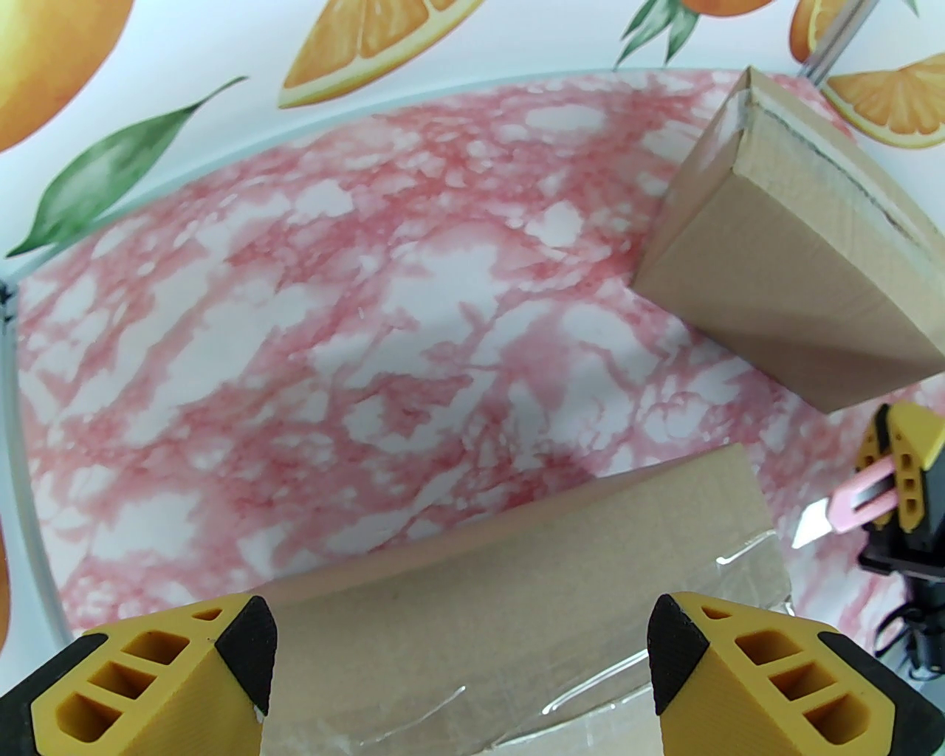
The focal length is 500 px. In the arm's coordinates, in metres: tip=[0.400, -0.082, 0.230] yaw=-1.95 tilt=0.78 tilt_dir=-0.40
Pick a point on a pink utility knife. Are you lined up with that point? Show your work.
Pink utility knife: pixel (861, 500)
Going straight down, the gripper lands at: (429, 582)
Offset right in the picture ≈ 0.202 m
Offset up in the picture ≈ 0.011 m
Picture right, in the arm's axes = (cos(yaw), sin(yaw)) = (cos(-1.95), sin(-1.95)) = (-0.370, -0.929)
Picture up, in the arm's axes = (-sin(yaw), cos(yaw)) = (0.929, -0.370)
Move = offset right × picture right + offset up × picture up = 0.202 × (-0.370, -0.929) + 0.011 × (0.929, -0.370) = (-0.065, -0.192) m
Target = tip + move = (0.400, -0.082) + (-0.065, -0.192) = (0.335, -0.274) m
Distance to move = √((-0.065)² + (-0.192)²) = 0.203 m
Lined up (within 0.02 m)? 0.203 ≥ 0.02, so no
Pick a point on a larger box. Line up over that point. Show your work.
Larger box: pixel (497, 631)
Going straight down, the gripper lands at: (429, 582)
Offset right in the picture ≈ 0.021 m
Offset up in the picture ≈ -0.017 m
Picture right, in the arm's axes = (cos(yaw), sin(yaw)) = (cos(-1.95), sin(-1.95)) = (-0.370, -0.929)
Picture up, in the arm's axes = (-sin(yaw), cos(yaw)) = (0.929, -0.370)
Move = offset right × picture right + offset up × picture up = 0.021 × (-0.370, -0.929) + (-0.017) × (0.929, -0.370) = (-0.024, -0.013) m
Target = tip + move = (0.400, -0.082) + (-0.024, -0.013) = (0.376, -0.095) m
Distance to move = √((-0.024)² + (-0.013)²) = 0.027 m
Lined up before the move (within 0.02 m)? 0.027 ≥ 0.02, so no
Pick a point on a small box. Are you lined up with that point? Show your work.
Small box: pixel (785, 245)
Going straight down, the gripper lands at: (429, 582)
Offset right in the picture ≈ 0.202 m
Offset up in the picture ≈ 0.159 m
Picture right, in the arm's axes = (cos(yaw), sin(yaw)) = (cos(-1.95), sin(-1.95)) = (-0.370, -0.929)
Picture up, in the arm's axes = (-sin(yaw), cos(yaw)) = (0.929, -0.370)
Move = offset right × picture right + offset up × picture up = 0.202 × (-0.370, -0.929) + 0.159 × (0.929, -0.370) = (0.073, -0.246) m
Target = tip + move = (0.400, -0.082) + (0.073, -0.246) = (0.473, -0.328) m
Distance to move = √(0.073² + (-0.246)²) = 0.257 m
Lined up (within 0.02 m)? 0.257 ≥ 0.02, so no
